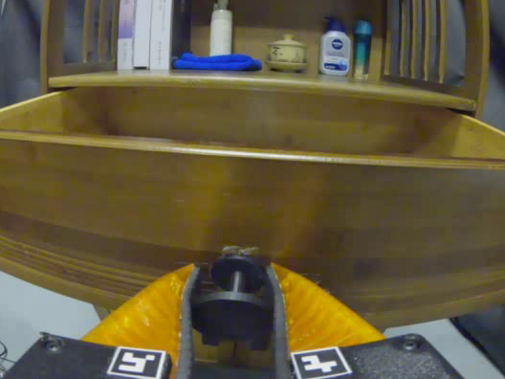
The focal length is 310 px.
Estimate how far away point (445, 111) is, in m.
0.332
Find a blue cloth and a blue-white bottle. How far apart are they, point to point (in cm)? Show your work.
Blue cloth: pixel (228, 62), depth ≈ 50.7 cm
Blue-white bottle: pixel (334, 43), depth ≈ 57.2 cm
Gap in the image plane ≈ 22.5 cm
Depth gap = 57.2 - 50.7 = 6.5 cm
Straight-line distance = sqrt(gap in the image plane^2 + depth gap^2) = sqrt(22.5^2 + 6.5^2) = 23.4 cm
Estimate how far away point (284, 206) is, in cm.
14.4
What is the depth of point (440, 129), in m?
0.343
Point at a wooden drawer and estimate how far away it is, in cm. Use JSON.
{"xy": [97, 184], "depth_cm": 14.9}
